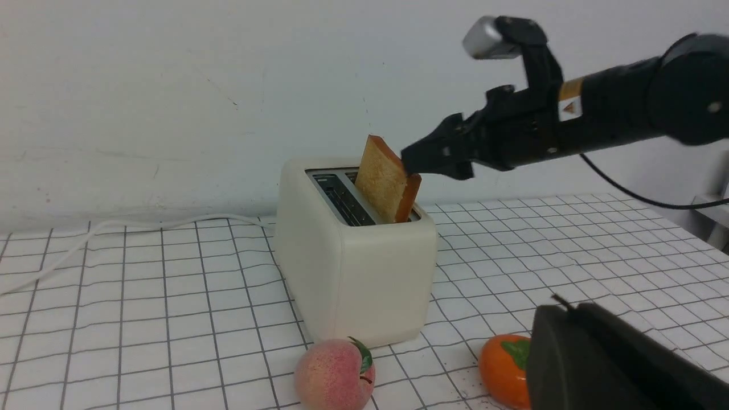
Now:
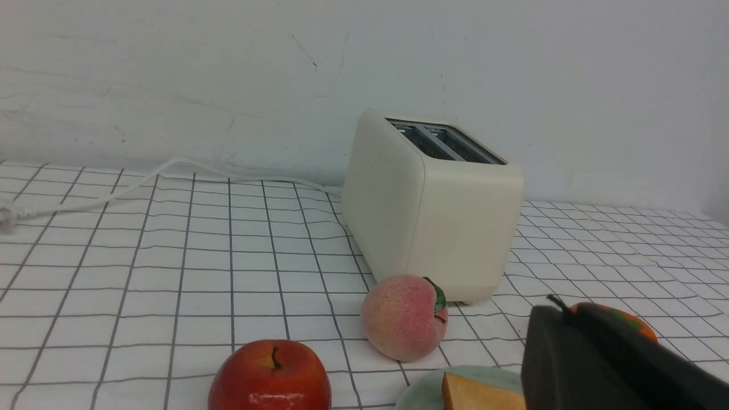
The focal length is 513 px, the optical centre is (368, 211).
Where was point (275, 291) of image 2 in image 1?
[213, 359]
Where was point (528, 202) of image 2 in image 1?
[459, 205]
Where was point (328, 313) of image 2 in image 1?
[265, 376]
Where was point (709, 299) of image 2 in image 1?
[620, 295]
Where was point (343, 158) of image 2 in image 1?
[275, 188]
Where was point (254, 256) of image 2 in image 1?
[190, 319]
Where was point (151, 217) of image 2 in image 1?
[85, 287]
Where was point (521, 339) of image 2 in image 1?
[447, 372]
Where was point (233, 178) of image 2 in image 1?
[165, 225]
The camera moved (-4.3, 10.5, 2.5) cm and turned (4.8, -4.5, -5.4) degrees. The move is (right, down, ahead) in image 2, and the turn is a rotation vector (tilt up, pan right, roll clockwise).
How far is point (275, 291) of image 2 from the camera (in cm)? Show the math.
Same point in image 1: (213, 359)
Lens distortion: small
Without the rotation = (213, 359) rotated by (-4.8, 4.5, 5.4) degrees = (237, 389)
Disparity in y = 389 - 291 = 98 px
Pixels from centre = 389 - 211 = 178 px
Depth = (focal length · move down - pixels from centre · move ahead) / disparity = (513 · 10.5 - 178 · 2.5) / 98 = (5386.5 - 445) / 98 = 4941.5 / 98 = 50.4 cm
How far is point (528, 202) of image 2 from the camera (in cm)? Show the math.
Same point in image 1: (459, 205)
Lens distortion: small
Without the rotation = (459, 205) rotated by (-4.8, 4.5, 5.4) degrees = (500, 259)
Disparity in y = 259 - 202 = 57 px
Pixels from centre = 259 - 211 = 48 px
Depth = (focal length · move down - pixels from centre · move ahead) / disparity = (513 · 10.5 - 48 · 2.5) / 57 = (5386.5 - 120) / 57 = 5266.5 / 57 = 92.4 cm
